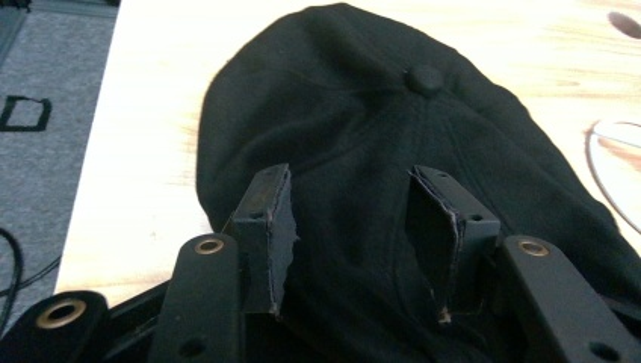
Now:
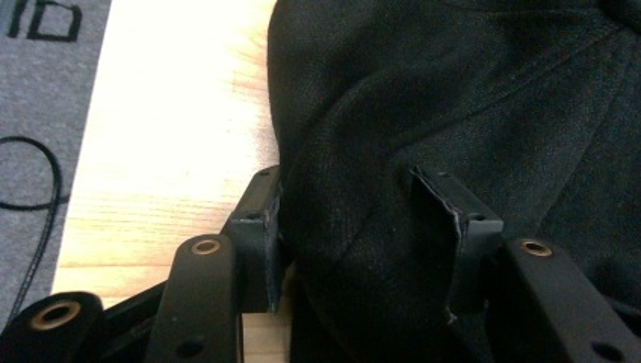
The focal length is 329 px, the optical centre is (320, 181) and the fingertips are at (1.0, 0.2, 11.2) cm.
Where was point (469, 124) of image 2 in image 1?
[344, 158]
